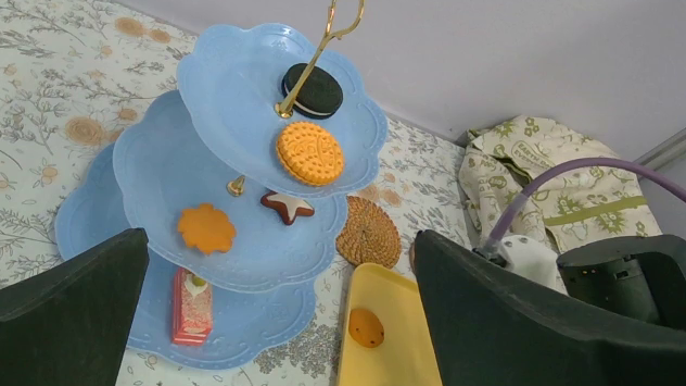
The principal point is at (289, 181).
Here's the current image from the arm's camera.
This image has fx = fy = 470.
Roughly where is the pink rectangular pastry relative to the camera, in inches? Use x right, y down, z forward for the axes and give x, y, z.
(-3.1, 4.2, 15.3)
